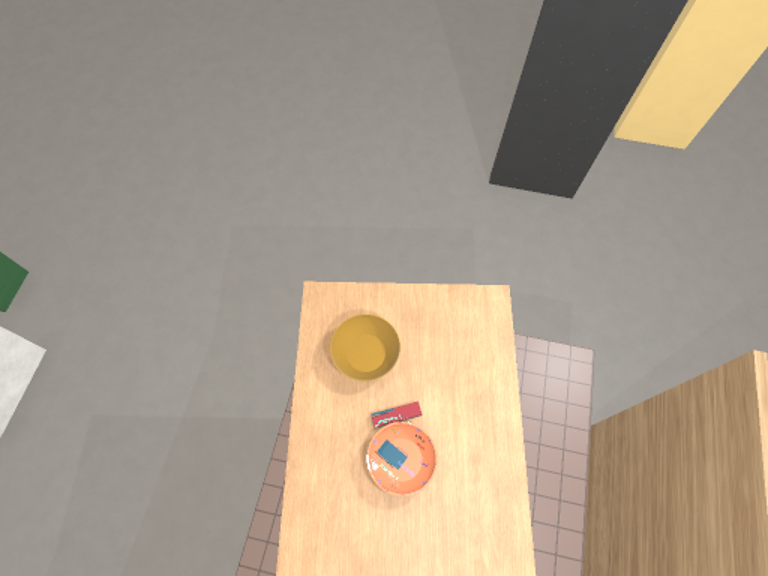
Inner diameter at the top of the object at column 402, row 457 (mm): 107
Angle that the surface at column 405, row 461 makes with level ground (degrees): 0
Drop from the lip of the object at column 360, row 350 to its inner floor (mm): 35
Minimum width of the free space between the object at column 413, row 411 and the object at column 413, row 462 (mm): 12
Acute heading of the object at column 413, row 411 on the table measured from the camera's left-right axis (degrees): 15
